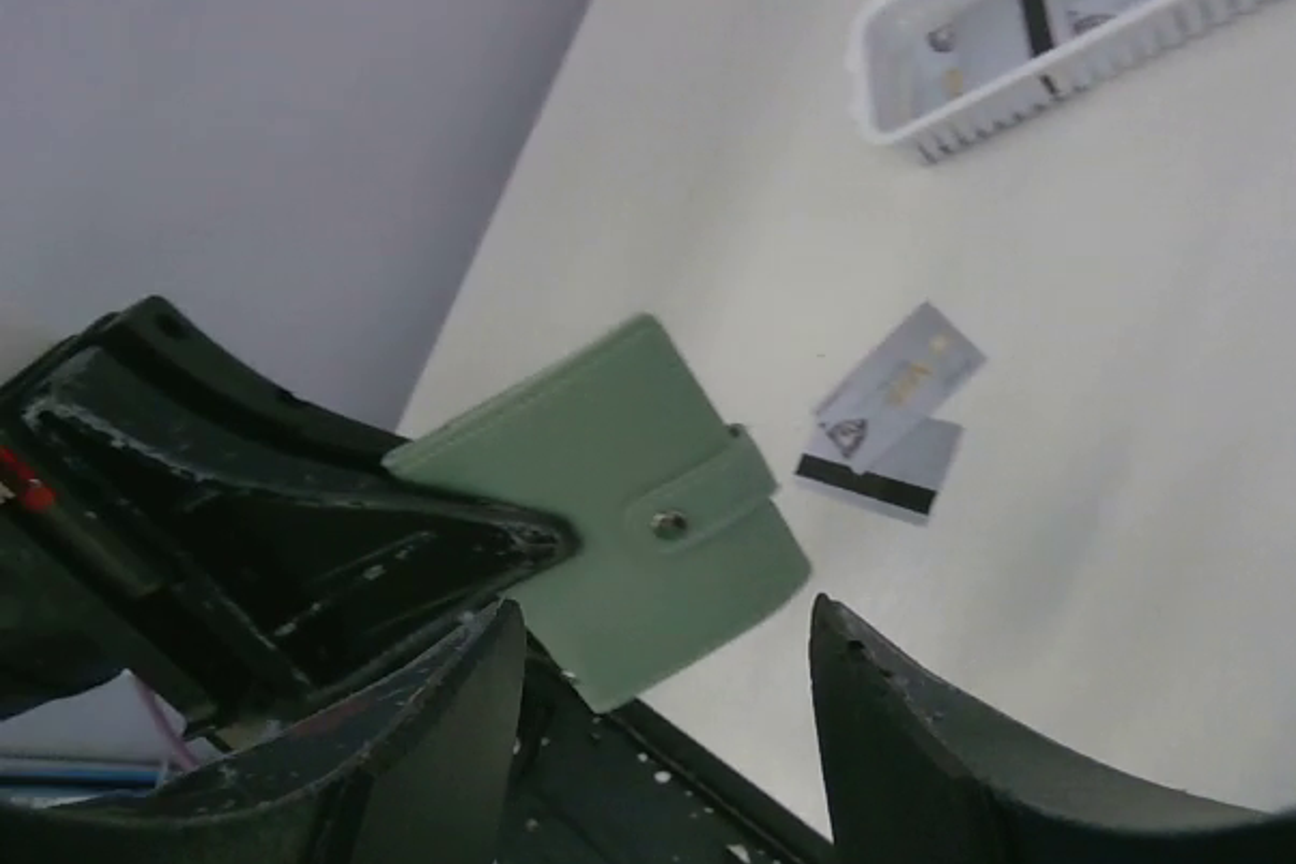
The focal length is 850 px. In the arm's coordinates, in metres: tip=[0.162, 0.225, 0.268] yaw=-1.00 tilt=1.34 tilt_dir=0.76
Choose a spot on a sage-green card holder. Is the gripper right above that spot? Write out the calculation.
Sage-green card holder: pixel (613, 443)
Spot straight below the gripper: (1075, 753)
Gap right in the picture: about -0.039 m
Gap up in the picture: about 0.057 m
Picture right, in the arm's axes = (cos(yaw), sin(yaw)) = (cos(-1.00), sin(-1.00)) = (0.540, -0.841)
Picture up, in the arm's axes = (-sin(yaw), cos(yaw)) = (0.841, 0.540)
Move = gap right * picture right + gap up * picture up = -0.039 * (0.540, -0.841) + 0.057 * (0.841, 0.540) = (0.027, 0.064) m
Target = tip + move = (0.162, 0.225) + (0.027, 0.064) = (0.189, 0.289) m
Distance to move = sqrt(0.027^2 + 0.064^2) = 0.069 m
Lined up (within 0.02 m)? 0.069 >= 0.02, so no
